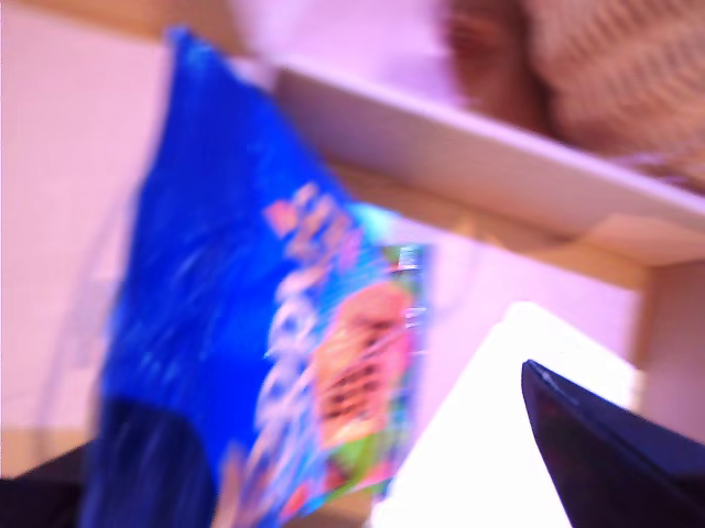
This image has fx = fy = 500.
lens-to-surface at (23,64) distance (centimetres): 20.3
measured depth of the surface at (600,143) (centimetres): 21.1
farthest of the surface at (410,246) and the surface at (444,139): surface at (410,246)
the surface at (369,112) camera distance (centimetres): 16.3
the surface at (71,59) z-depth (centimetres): 20.7
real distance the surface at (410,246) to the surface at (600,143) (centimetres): 9.1
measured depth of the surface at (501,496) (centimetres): 21.9
